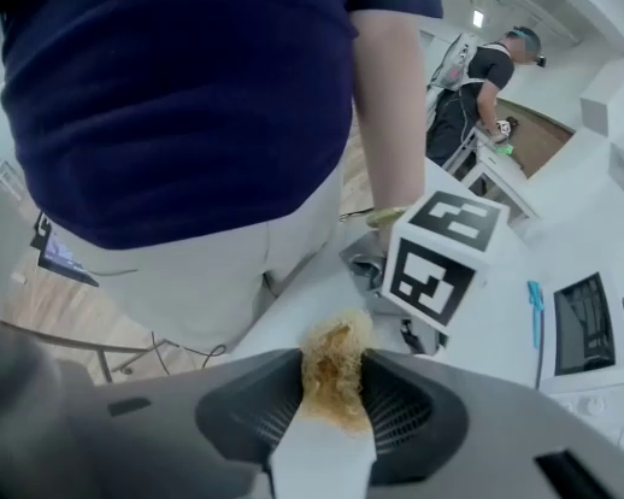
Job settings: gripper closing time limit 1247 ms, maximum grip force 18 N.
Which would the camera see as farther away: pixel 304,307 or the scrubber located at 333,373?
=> Pixel 304,307
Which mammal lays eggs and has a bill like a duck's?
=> The platypus
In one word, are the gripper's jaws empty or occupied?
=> Occupied
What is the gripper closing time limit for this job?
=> 1247 ms
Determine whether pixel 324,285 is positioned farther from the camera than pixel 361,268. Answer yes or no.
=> Yes
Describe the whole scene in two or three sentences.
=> A gripper holds a tan, fibrous piece of material over a white surface, close to a person in a navy shirt and pale trousers. A white cube with black square markers is near that person's hand, and a blue object lies farther along the surface. In the background, someone wearing a cap and a backpack leans over a table in a bright room with a wooden floor.
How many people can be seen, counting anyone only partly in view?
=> Two people
